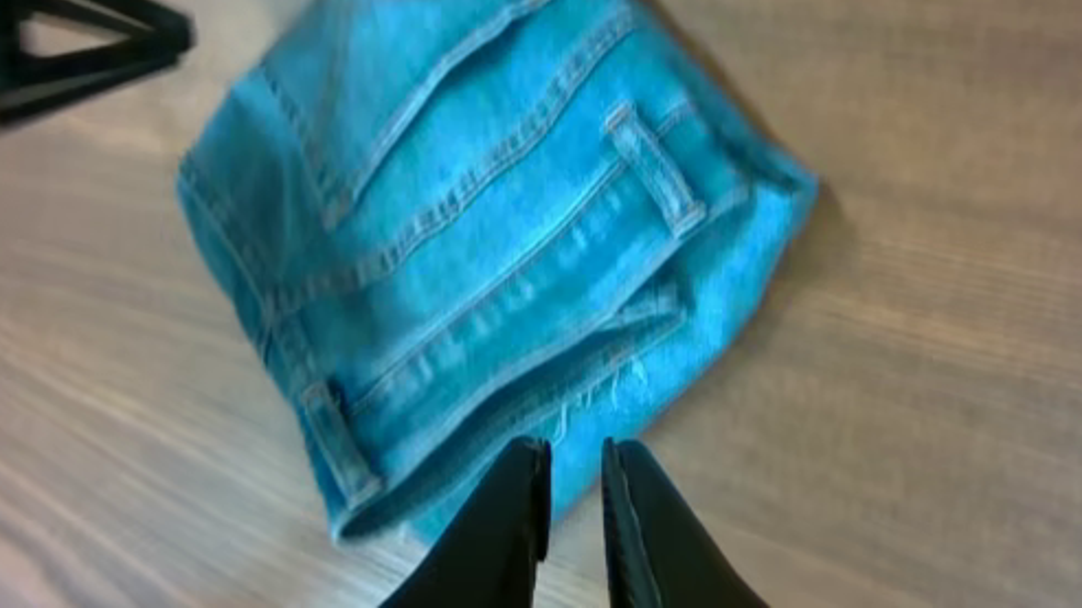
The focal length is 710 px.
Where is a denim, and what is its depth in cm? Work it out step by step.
Position in the image: (497, 209)
Endpoints: (282, 392), (665, 34)
Apparent size = sqrt((665 - 282)**2 + (392 - 34)**2) = 524 px
Physical size ~ 23.3 cm
Distance = focal length * physical size / apparent size = 710 * 23.3 / 524 = 31.6 cm
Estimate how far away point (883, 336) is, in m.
0.259
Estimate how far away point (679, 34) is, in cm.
29.9
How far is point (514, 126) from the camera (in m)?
0.301
